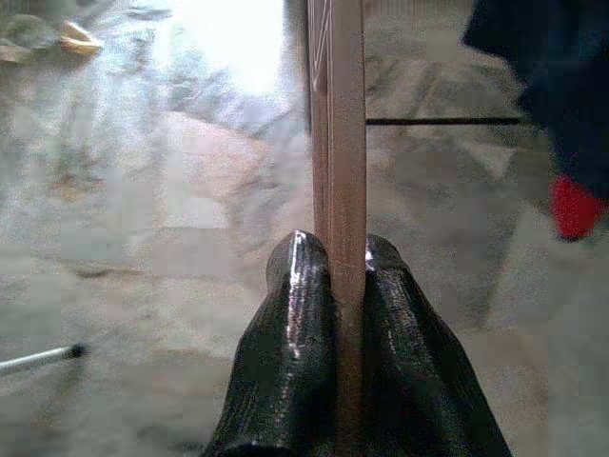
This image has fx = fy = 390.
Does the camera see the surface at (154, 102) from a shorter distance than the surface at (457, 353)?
no
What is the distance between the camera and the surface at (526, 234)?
roughly 83.1 cm
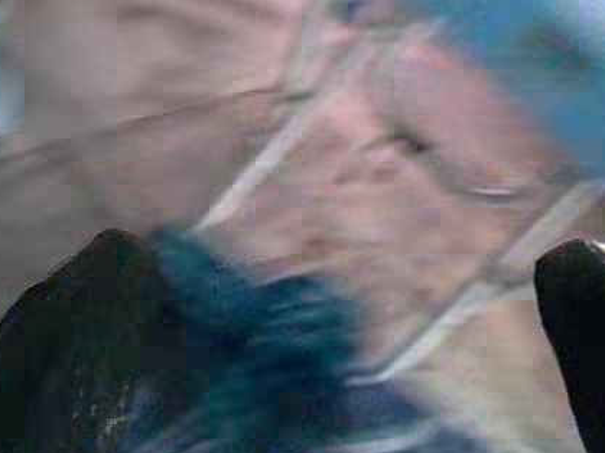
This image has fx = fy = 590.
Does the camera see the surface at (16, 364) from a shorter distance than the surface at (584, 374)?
yes
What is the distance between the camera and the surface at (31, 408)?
roughly 5.9 cm
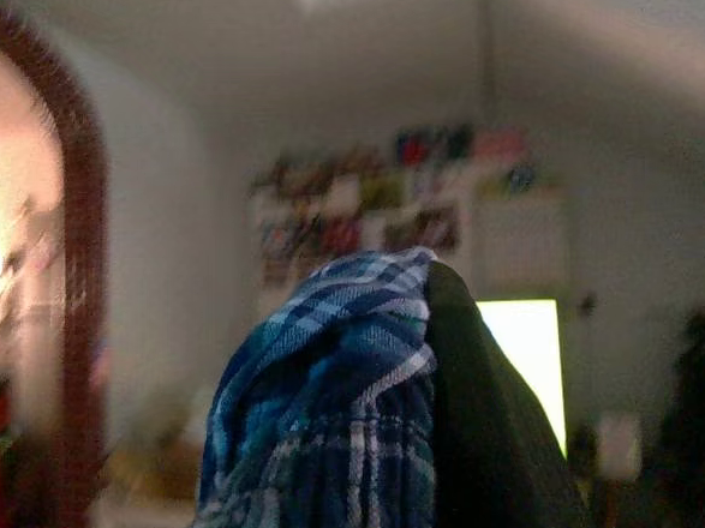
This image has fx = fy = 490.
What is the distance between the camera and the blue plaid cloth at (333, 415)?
roughly 6.2 cm
